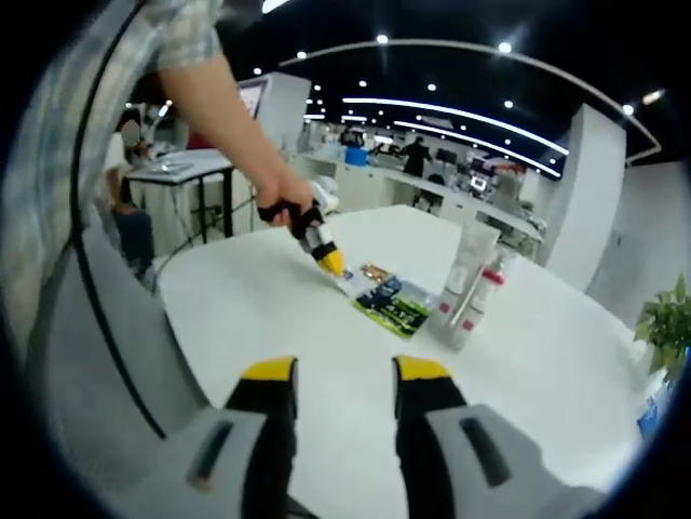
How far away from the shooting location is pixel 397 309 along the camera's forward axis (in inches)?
14.72

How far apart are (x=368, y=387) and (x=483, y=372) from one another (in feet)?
0.599

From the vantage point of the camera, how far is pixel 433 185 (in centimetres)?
294.2

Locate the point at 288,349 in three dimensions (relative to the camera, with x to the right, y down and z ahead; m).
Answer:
(-0.074, 0.117, 0.267)

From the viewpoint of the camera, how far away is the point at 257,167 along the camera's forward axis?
0.296 meters

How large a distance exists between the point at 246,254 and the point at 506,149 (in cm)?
632.8

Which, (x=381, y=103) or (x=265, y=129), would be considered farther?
(x=381, y=103)

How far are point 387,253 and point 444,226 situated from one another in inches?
20.83

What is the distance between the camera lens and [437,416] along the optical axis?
0.187 feet

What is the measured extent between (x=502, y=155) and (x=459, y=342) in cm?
615.9

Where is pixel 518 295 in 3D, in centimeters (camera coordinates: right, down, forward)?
(48.1, 10.5, 49.2)

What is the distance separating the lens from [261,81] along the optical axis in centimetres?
45.5

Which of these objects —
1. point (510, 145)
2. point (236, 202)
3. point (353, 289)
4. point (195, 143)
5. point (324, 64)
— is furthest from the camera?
point (510, 145)

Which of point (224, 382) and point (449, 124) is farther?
point (449, 124)

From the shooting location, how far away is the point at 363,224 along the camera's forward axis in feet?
2.488

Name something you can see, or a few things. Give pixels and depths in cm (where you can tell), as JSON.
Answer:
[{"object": "flat packets", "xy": [391, 302], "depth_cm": 39.1}, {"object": "red band", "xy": [493, 277]}, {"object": "tall white tube", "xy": [464, 268], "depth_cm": 29.5}]

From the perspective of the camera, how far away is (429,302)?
40.6cm

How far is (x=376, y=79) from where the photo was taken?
3646mm
